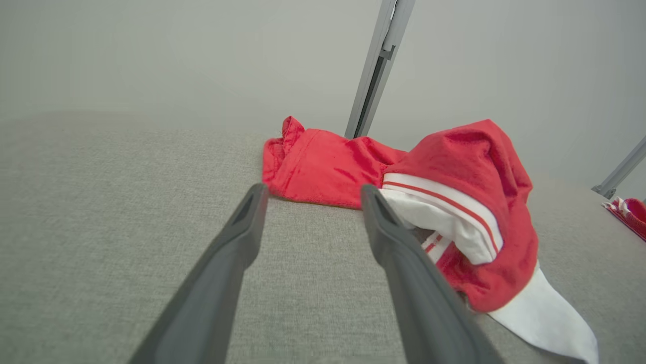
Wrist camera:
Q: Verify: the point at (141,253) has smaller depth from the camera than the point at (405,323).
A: No.
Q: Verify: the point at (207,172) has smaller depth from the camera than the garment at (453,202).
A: No.
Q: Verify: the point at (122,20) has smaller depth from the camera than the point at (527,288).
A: No.
